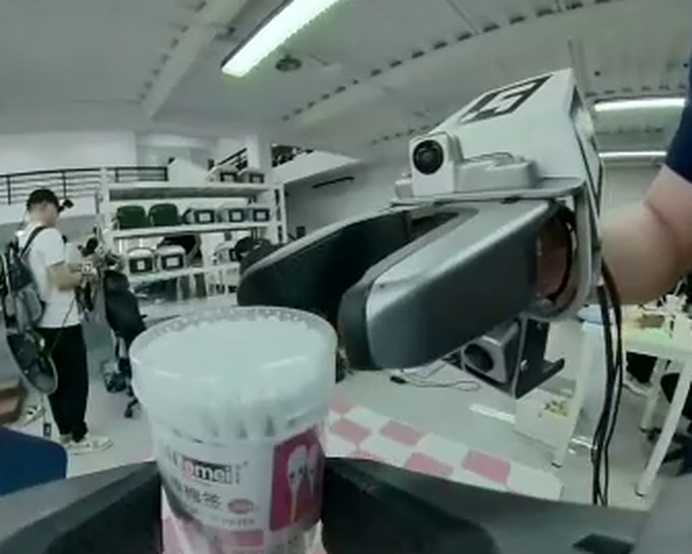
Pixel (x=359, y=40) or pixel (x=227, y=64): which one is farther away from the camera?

Pixel (x=359, y=40)

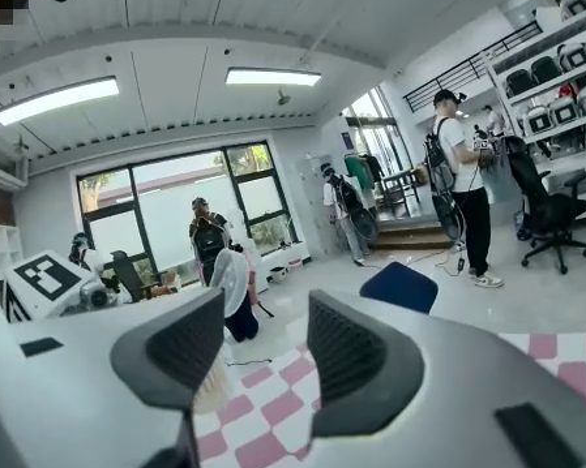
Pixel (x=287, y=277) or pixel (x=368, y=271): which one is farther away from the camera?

Pixel (x=287, y=277)

